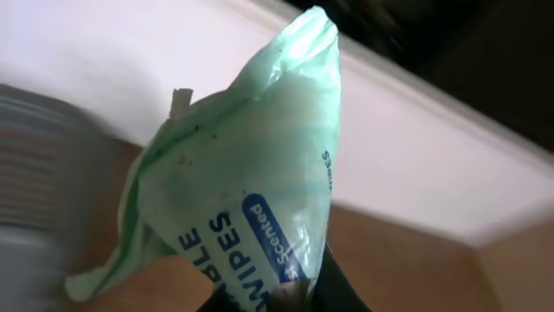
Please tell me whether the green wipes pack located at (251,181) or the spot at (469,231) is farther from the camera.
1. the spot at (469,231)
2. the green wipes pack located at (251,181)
1
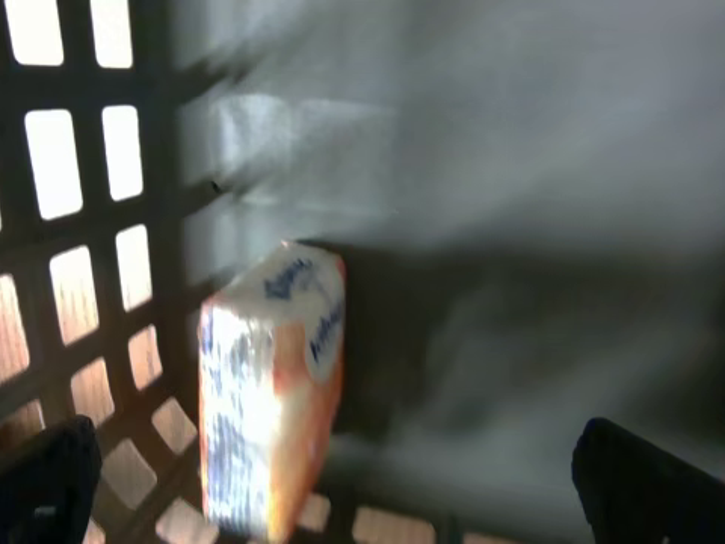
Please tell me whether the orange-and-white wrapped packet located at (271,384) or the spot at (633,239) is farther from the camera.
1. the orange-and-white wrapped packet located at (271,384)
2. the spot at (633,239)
2
